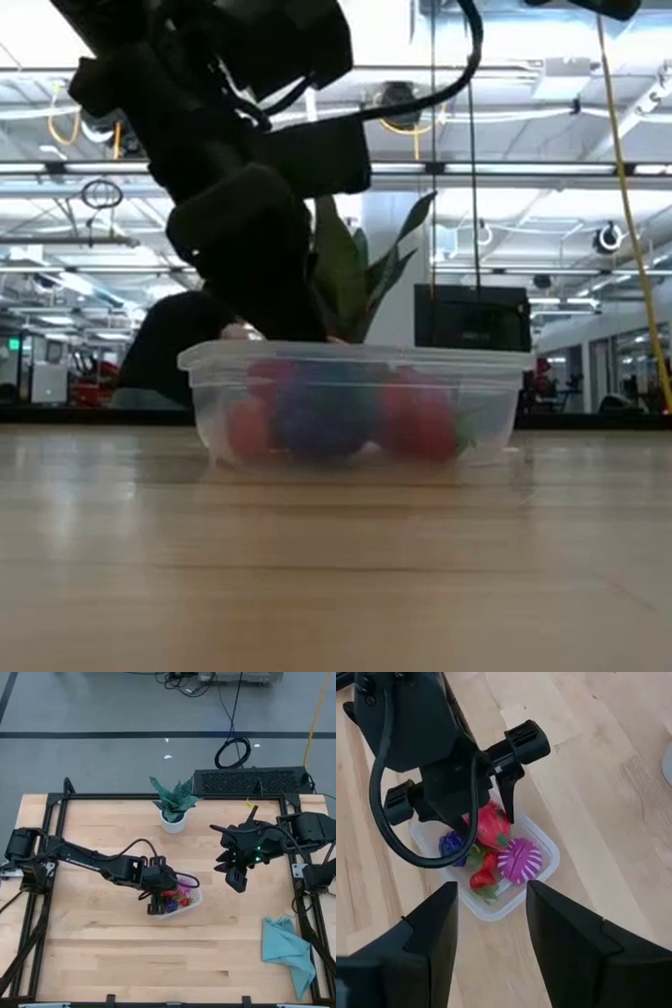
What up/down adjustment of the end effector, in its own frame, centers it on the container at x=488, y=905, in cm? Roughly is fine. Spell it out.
down by fifteen centimetres
